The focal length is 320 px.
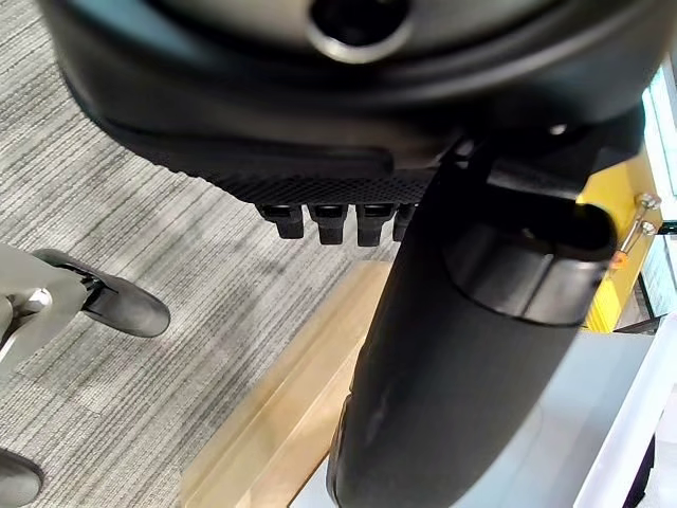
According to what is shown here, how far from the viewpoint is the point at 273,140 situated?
0.191ft

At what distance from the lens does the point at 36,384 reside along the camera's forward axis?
45.9cm

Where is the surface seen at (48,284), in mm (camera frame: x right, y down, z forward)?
(-298, 17, 310)

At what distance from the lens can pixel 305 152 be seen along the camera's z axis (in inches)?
2.42

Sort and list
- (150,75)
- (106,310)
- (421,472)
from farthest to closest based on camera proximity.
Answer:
(106,310) → (421,472) → (150,75)

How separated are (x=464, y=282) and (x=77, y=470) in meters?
0.688

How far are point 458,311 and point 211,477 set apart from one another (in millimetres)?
582

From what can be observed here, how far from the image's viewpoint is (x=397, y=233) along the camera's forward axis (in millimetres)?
154

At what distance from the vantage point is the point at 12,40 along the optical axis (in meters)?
0.438

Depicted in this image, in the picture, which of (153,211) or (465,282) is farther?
(153,211)

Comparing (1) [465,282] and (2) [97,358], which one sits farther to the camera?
(2) [97,358]

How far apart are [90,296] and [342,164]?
55.8 centimetres

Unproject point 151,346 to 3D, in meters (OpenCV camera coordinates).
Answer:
(-0.333, 0.131, 0.527)

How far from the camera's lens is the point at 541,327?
0.064 metres

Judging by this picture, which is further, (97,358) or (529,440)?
(97,358)

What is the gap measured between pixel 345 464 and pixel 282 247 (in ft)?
1.810

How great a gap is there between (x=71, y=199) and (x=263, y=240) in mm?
288

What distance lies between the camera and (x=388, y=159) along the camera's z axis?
6.3 centimetres

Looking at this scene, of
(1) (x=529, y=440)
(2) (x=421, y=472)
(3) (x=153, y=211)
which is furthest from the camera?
(3) (x=153, y=211)

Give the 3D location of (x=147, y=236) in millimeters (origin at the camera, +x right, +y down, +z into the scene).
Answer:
(-338, -49, 523)

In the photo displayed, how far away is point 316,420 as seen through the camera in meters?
0.480

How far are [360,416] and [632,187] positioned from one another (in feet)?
3.505

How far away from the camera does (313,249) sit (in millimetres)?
661
